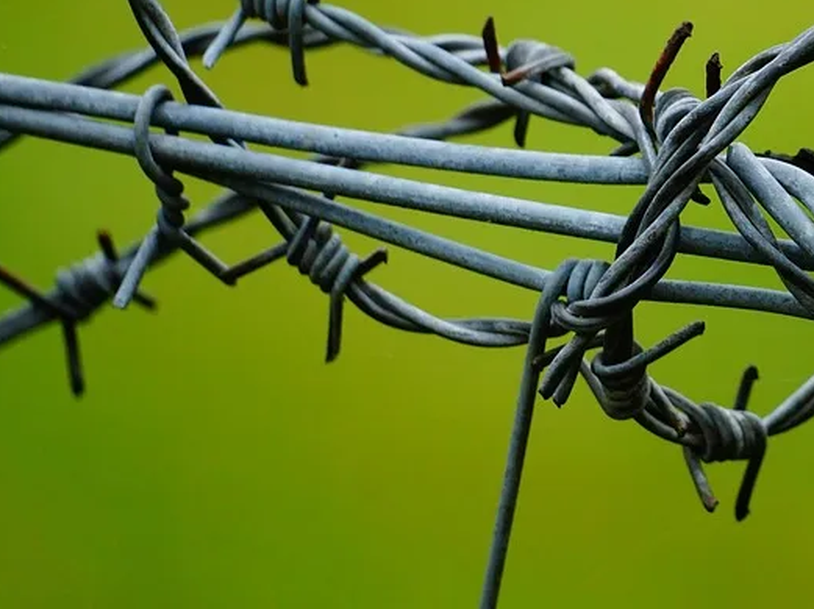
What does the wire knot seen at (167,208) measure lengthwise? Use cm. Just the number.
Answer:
2.7
